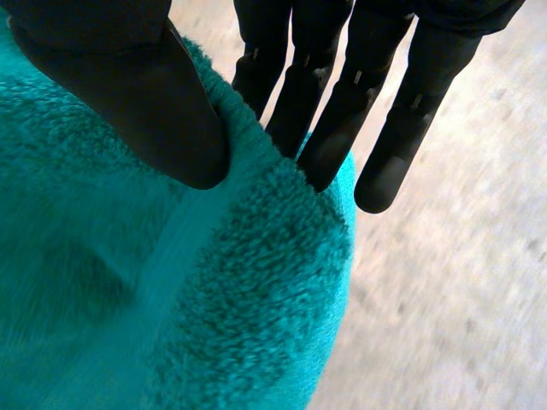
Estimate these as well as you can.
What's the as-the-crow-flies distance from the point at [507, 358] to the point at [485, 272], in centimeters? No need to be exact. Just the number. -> 13
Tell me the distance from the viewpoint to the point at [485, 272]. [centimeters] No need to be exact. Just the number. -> 54
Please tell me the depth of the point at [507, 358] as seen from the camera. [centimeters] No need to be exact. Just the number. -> 49
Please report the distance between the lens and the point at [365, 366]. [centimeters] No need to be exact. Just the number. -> 48
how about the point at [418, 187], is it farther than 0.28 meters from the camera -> Yes.
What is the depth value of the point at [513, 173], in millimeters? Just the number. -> 613
